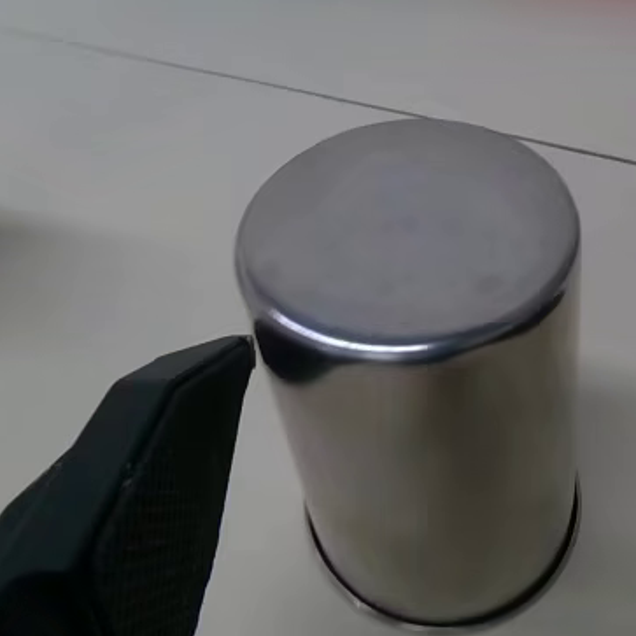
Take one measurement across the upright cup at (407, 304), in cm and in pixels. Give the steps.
Physical size ≈ 8.8 cm
Endpoints: (407, 120), (407, 621)
Size in pixels = 621 − 120 = 501 px
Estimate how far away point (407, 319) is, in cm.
8.5
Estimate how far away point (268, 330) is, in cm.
9.0
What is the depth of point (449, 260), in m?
0.090
